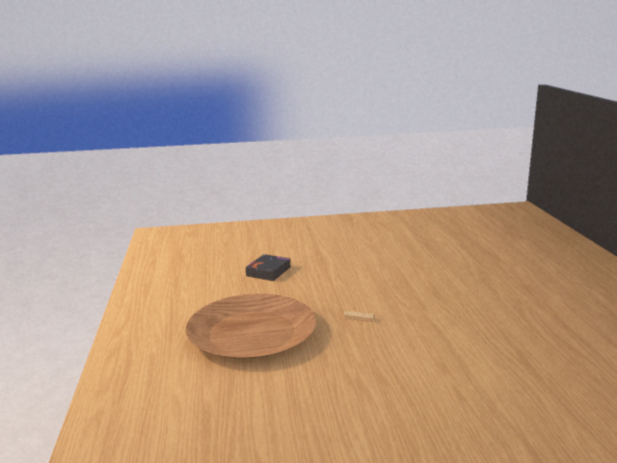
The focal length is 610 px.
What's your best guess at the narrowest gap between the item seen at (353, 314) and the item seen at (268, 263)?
approx. 0.21 meters

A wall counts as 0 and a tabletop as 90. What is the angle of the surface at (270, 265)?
approx. 89 deg

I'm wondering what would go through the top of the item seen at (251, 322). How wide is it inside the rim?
approx. 0.23 meters

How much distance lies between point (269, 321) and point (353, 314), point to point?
approx. 0.16 meters

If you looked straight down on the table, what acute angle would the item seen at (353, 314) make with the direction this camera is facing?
approx. 73 deg

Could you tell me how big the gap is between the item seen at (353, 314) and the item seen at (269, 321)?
approx. 0.06 meters

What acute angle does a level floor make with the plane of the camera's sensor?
approx. 70 deg

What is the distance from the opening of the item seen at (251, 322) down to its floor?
approx. 0.02 meters

